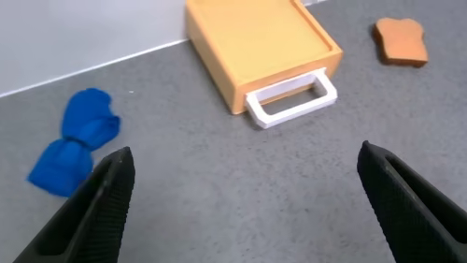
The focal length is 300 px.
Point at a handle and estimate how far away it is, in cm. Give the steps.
Location: (316, 78)
Edge pixels: (285, 81), (298, 115)
Size in the image = √((298 − 285)² + (115 − 81)²) = 36 px
Actual size ≈ 6.2 cm
Distance = focal length × actual size / size in the image = 300 × 6.2 / 36 = 51.7 cm
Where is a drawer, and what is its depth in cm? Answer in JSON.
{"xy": [260, 38], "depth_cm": 50.3}
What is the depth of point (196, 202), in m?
0.449
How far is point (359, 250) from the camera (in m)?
0.427
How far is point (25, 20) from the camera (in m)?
0.446
